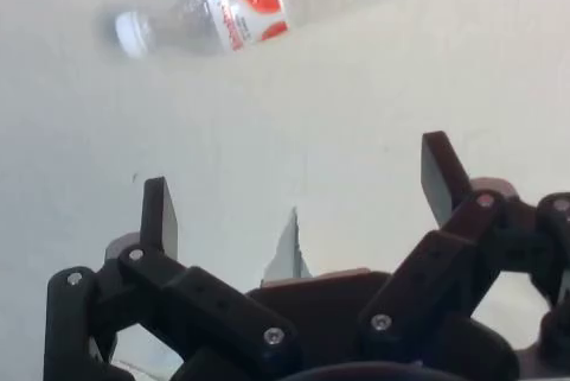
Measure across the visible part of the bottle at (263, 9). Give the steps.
True size ≈ 19.4 cm
Edges: (116, 19), (370, 2)
Size in pixels = √((370 - 116)² + (19 - 2)²) = 255 px
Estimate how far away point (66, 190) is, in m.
0.678
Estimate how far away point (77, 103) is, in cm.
61.1
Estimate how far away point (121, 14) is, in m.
0.555
